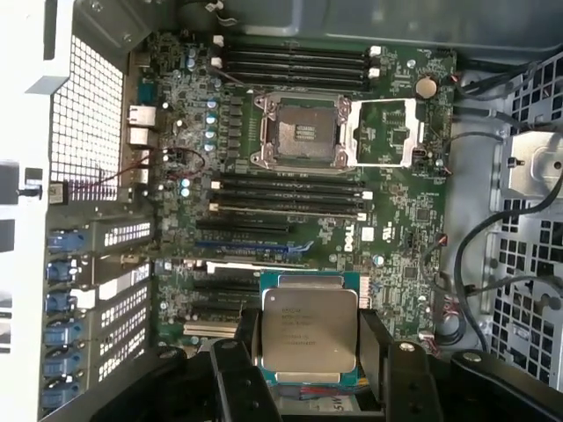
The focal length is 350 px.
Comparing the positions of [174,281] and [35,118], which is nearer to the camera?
[35,118]

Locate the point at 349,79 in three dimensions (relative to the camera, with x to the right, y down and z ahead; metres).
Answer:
(0.065, -0.132, 0.336)

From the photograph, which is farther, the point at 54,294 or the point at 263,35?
the point at 263,35

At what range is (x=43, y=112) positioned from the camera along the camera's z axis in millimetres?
190

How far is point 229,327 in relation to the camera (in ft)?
1.101

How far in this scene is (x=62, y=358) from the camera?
0.738 ft

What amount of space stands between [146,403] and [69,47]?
20.9 centimetres

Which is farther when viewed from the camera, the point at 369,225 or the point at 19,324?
the point at 369,225

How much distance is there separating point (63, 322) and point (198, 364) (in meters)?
0.172

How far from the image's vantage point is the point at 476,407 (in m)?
0.098

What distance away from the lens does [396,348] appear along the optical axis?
0.362ft

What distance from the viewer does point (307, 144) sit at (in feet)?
1.111

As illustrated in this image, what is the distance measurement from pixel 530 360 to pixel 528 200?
143 mm

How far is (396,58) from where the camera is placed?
33.9 cm

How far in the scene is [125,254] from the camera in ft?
0.919

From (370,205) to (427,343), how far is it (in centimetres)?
15.2

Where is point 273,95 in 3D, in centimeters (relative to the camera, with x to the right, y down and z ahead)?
(-0.9, -11.7, 33.8)

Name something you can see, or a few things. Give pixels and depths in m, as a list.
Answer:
- cpu (310, 330): 0.156 m
